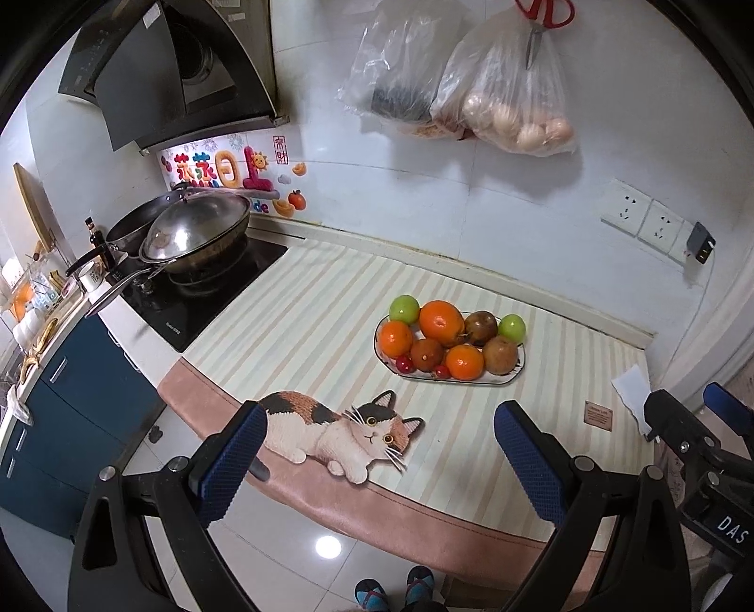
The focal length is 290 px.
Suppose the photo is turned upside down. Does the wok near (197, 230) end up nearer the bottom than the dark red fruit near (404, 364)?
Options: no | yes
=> yes
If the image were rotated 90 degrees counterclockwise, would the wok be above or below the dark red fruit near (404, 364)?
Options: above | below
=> below
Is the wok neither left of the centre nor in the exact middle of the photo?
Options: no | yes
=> no
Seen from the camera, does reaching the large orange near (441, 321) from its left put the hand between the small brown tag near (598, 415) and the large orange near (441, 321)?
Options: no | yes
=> no
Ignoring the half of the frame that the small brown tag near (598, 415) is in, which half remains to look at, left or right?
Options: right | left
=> left
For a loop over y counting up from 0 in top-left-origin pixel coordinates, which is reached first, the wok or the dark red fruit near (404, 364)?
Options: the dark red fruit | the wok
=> the wok
